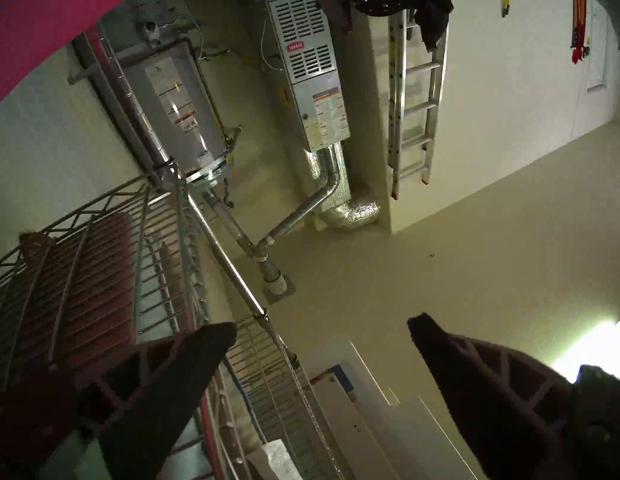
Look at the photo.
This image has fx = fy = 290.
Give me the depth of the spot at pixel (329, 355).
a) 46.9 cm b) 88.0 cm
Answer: b
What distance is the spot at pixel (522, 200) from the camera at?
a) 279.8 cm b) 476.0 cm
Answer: a
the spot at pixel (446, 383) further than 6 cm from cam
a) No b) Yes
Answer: b
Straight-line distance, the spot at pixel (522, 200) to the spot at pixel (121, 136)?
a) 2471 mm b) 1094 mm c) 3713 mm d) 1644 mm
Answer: c
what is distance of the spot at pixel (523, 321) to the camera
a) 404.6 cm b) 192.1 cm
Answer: b
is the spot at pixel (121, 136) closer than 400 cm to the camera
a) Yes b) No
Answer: a
